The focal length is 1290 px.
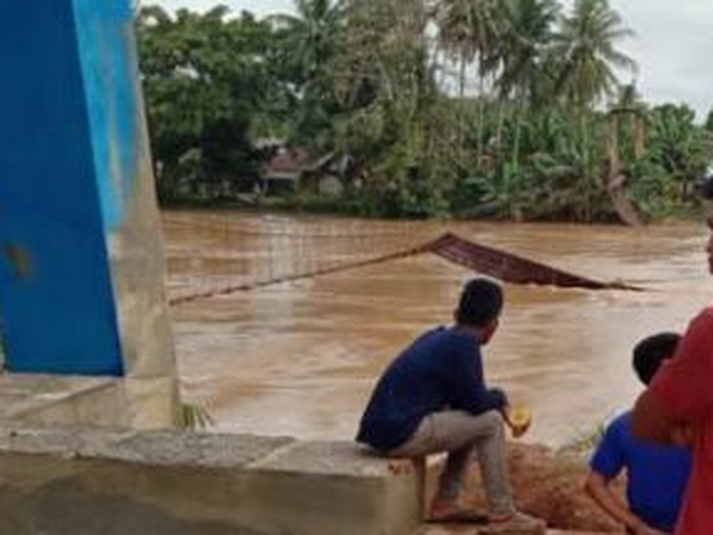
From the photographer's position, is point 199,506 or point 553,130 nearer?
point 199,506

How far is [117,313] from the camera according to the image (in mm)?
4414

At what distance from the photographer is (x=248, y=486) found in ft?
10.5

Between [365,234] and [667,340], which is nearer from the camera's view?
[667,340]

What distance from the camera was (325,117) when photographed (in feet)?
136

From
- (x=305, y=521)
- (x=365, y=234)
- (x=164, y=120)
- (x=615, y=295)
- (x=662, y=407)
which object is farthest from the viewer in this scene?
(x=164, y=120)

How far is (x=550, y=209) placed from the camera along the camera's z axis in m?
39.3

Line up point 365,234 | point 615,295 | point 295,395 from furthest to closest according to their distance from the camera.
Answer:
point 365,234
point 615,295
point 295,395

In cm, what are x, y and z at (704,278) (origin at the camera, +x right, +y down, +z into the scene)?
(634, 19, 2305)

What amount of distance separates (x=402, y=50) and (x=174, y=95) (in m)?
7.56

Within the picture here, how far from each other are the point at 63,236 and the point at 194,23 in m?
39.8

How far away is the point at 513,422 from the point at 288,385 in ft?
29.4

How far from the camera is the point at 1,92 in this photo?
4.31m

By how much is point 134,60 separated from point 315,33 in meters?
38.0

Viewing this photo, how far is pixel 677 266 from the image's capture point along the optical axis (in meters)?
26.1

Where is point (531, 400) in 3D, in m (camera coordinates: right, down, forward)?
(1.66, 1.26, 12.19)

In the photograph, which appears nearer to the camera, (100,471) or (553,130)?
(100,471)

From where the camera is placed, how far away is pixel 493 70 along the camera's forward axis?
41.8m

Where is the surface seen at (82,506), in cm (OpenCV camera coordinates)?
(-68, 60, 337)

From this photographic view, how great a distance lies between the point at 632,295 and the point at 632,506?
54.2 ft

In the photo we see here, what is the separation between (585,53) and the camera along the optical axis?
137 ft

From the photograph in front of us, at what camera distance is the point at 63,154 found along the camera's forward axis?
168 inches

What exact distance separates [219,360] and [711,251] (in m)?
12.8
